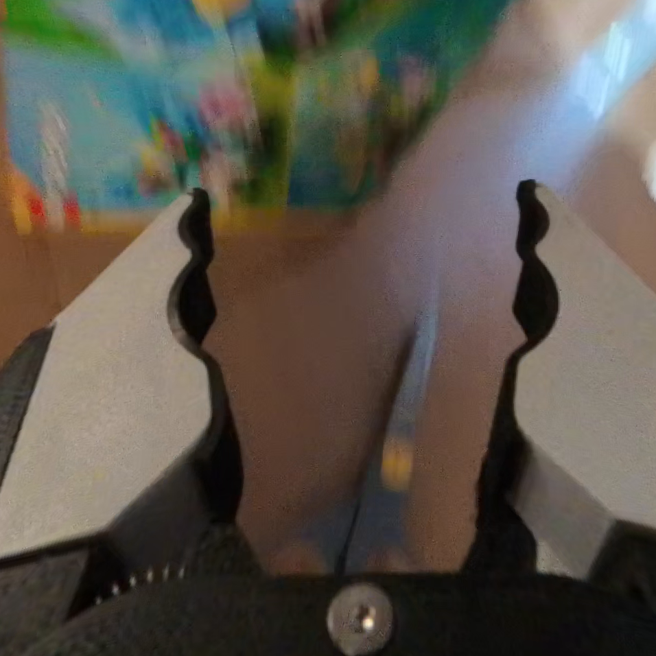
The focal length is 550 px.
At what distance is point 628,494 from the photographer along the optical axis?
66 millimetres

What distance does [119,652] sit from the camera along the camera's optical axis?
5.5cm

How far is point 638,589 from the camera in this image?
60 millimetres

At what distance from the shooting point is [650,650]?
0.052m

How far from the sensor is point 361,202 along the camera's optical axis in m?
0.333

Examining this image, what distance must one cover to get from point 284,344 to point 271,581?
0.244 metres

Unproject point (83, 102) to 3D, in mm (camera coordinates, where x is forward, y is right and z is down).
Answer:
(206, -92, -88)

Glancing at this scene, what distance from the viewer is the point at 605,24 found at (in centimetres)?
52.4

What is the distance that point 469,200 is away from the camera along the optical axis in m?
0.404

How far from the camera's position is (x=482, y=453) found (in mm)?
320

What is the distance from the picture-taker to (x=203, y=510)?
7.8 centimetres

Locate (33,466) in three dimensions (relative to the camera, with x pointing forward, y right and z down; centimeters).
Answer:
(7.5, -3.5, 1.6)

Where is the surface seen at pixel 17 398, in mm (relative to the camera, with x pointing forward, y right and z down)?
(83, -42, 8)
